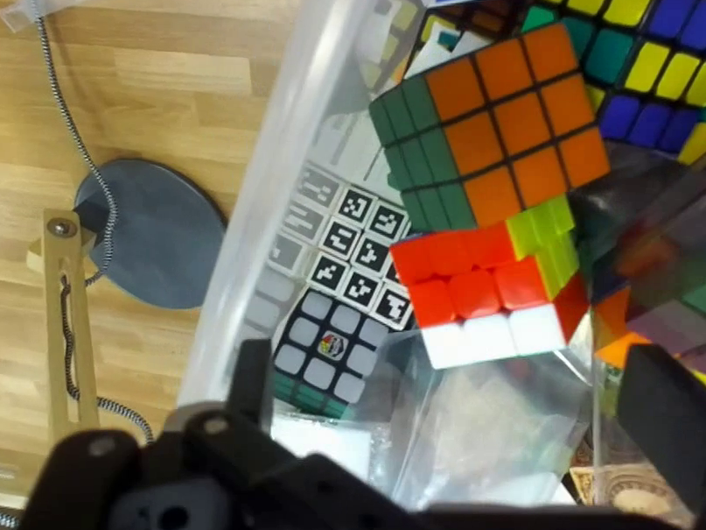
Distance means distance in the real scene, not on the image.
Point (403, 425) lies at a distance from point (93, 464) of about 30.9 centimeters.
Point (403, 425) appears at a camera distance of 39.1 centimeters.
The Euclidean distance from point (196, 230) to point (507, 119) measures 36.6 centimeters.
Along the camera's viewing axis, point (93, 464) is 9.8 centimeters out.
